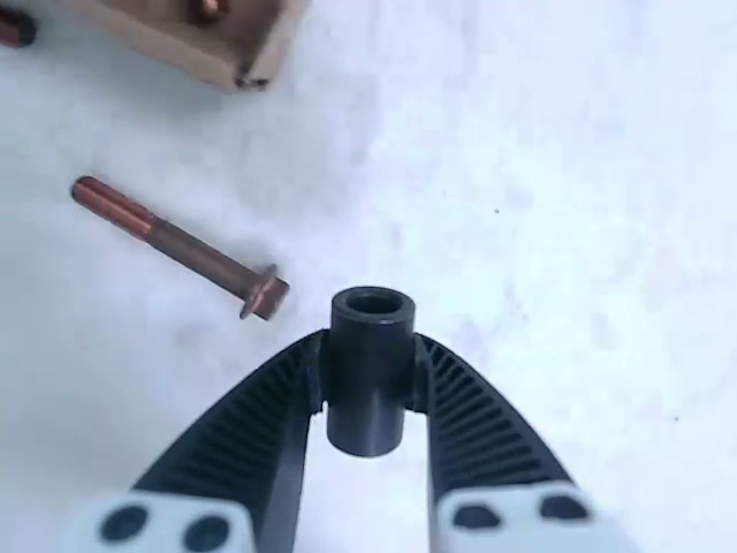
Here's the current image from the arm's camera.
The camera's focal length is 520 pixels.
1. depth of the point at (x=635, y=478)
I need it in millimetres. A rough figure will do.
Looks like 203 mm.
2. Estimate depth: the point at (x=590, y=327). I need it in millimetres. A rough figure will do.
It's roughly 180 mm from the lens.
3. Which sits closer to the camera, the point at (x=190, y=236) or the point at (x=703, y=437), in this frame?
The point at (x=190, y=236), by the look of it.
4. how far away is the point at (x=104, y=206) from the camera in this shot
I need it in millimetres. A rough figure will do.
Looks like 159 mm.
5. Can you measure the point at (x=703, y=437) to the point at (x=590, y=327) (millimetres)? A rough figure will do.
roughly 67 mm
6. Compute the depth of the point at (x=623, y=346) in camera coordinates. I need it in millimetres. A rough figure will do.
About 183 mm.
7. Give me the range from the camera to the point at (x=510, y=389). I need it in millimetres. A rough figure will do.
I'd say 190 mm.
